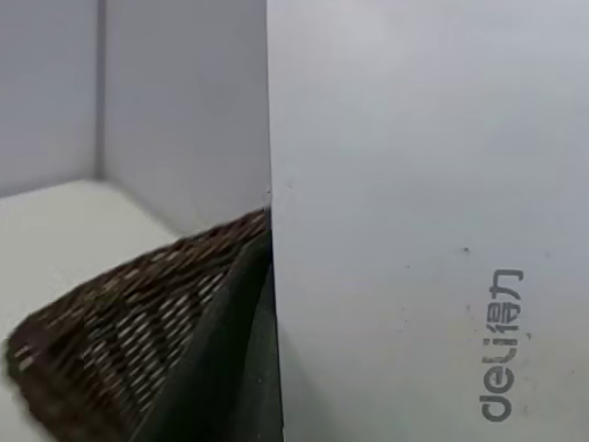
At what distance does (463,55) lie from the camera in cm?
10.1

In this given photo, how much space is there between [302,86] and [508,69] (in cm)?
2.9

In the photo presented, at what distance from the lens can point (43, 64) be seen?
576 mm

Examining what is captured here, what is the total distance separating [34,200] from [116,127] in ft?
0.282

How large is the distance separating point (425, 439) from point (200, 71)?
43.0 centimetres

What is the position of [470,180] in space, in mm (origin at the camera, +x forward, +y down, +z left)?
(104, -6, -25)

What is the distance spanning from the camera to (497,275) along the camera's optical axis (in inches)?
4.17

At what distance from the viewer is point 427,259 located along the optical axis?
0.107 meters

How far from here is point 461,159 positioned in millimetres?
104

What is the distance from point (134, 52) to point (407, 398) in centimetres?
49.0

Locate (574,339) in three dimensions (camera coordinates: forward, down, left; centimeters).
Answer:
(10.6, 1.8, -4.2)

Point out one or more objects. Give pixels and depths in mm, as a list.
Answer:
- white deli mouse (506, 240): 105 mm

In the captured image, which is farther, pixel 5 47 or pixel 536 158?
pixel 5 47

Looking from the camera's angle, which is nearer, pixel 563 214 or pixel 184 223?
pixel 563 214

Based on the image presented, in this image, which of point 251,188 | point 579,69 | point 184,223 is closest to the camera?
point 579,69

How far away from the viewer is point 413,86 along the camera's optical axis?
0.103m

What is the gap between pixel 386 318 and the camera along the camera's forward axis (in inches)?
4.32

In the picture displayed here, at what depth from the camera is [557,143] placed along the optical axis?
0.332 feet
